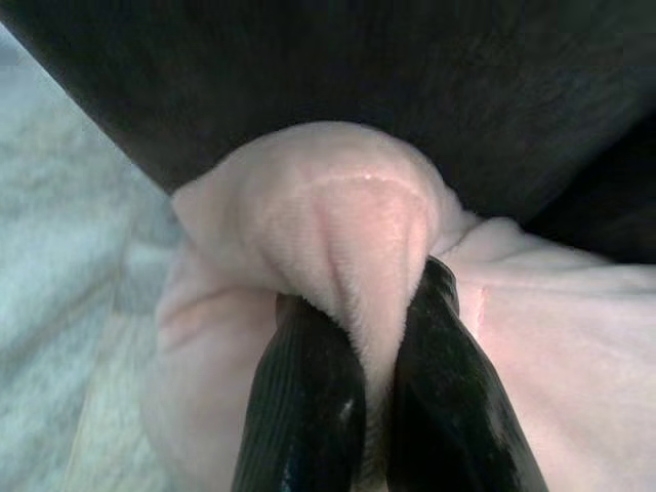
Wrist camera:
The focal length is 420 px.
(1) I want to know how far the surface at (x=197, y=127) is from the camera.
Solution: about 156 millimeters
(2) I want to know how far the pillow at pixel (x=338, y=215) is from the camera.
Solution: about 62 millimeters
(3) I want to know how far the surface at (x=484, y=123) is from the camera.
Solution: about 140 millimeters
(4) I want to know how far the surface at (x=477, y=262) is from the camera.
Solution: about 133 millimeters
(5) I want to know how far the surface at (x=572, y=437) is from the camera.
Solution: about 94 millimeters
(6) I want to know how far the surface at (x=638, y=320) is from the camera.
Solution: about 111 millimeters
